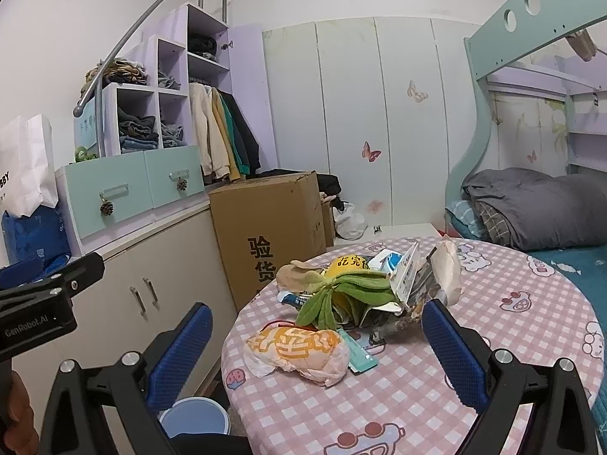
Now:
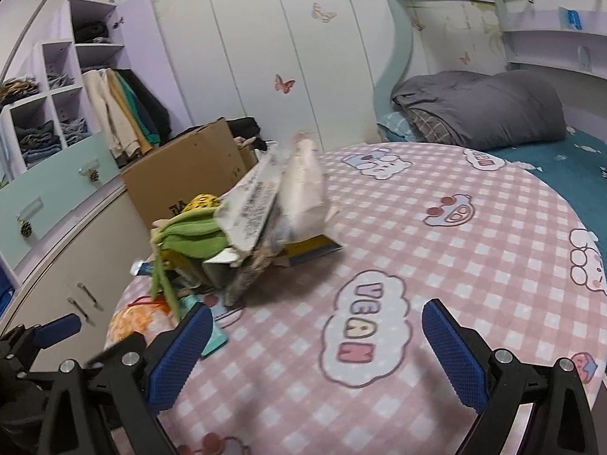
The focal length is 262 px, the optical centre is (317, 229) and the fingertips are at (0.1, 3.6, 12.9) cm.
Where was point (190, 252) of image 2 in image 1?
[361, 298]
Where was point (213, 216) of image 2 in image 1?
[387, 278]
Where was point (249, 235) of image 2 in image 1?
[405, 296]
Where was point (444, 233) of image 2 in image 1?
[512, 316]
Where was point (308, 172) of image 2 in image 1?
[455, 266]
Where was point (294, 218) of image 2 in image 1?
[447, 293]
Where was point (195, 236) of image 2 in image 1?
[368, 288]
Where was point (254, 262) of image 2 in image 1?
[412, 315]
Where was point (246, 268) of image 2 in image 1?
[404, 317]
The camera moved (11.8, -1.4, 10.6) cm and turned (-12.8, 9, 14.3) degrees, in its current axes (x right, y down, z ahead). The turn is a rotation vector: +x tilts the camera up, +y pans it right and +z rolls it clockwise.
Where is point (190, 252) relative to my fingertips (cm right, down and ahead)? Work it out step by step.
Same point in image 1: (361, 298)
Lens distortion: too large to triangulate
Depth by eye ≈ 19.6 cm
Right of the camera ≈ -10.5 cm
Down from the camera ≈ 1.9 cm
From the fingertips = (right, down, depth) − fingertips = (-10.5, 1.9, 19.6) − (0.1, 3.6, 12.9) = (-10.6, -1.7, 6.7) cm
Would the fingertips close on that exact spot? no
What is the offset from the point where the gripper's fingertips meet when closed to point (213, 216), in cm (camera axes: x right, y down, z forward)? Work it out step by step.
Same point in image 1: (387, 278)
Lens distortion: small
Corrected for the turn = (387, 278) rotated by (12.8, -9, -14.3) degrees = (346, 206)
Parallax in x = 346 − 213 = 133 px
Pixels from centre = 346 − 317 = 29 px
Depth = (focal length × move right − pixels from centre × move ahead) / parallax = (262 × 11.8 − 29 × 10.6) / 133 = (3091.6 − 307.4) / 133 = 2784.2 / 133 = 20.9 cm
Right of the camera ≈ -8.8 cm
Down from the camera ≈ -1.1 cm
From the fingertips = (right, down, depth) − fingertips = (-8.8, -1.1, 20.9) − (0.1, 3.6, 12.9) = (-8.9, -4.7, 8.0) cm
Would the fingertips close on that exact spot? no
